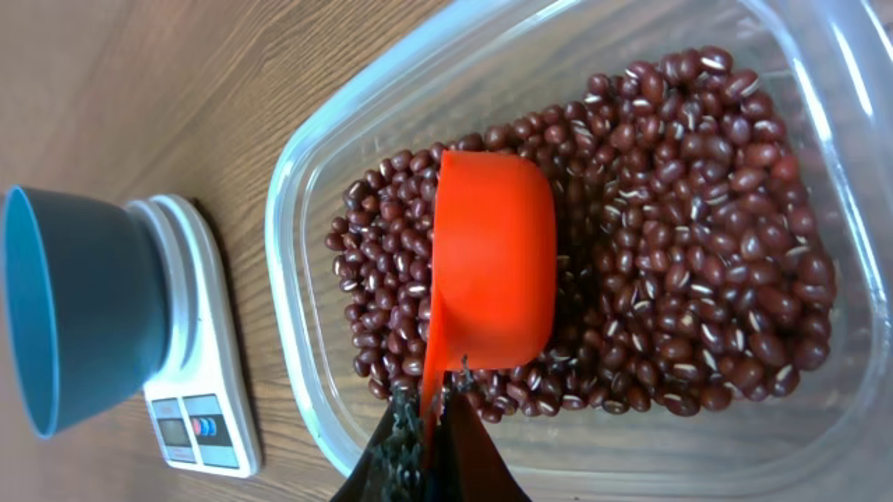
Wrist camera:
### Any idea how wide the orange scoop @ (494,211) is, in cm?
3.1

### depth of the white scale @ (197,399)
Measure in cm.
33.2

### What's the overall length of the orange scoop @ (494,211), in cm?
5.7

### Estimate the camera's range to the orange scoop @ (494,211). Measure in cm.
11.1

